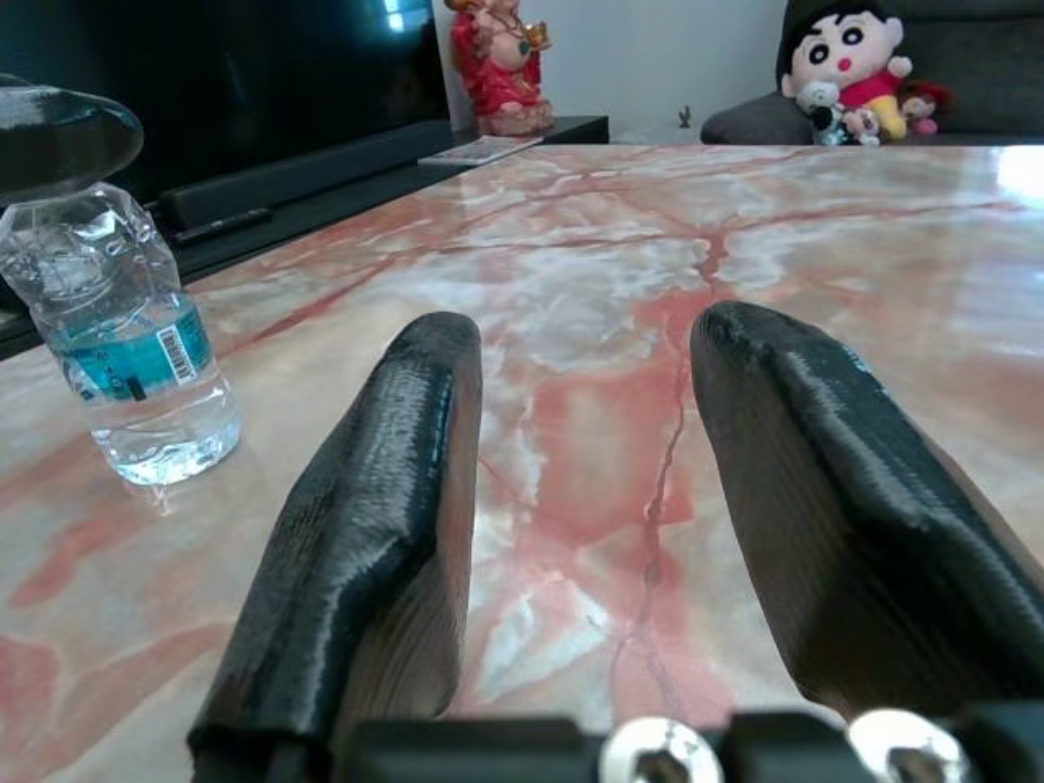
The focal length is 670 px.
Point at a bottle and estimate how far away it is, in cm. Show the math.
Position in the image: (85, 256)
Edges: (49, 198), (203, 471)
Span in pixels = √((203 − 49)² + (471 − 198)²) = 313 px
Physical span ≈ 10.9 cm
Distance = focal length × physical span ÷ span in pixels = 670 × 10.9 ÷ 313 = 23.3 cm
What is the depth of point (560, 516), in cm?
21.7
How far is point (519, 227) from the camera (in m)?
0.50
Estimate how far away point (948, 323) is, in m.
0.30
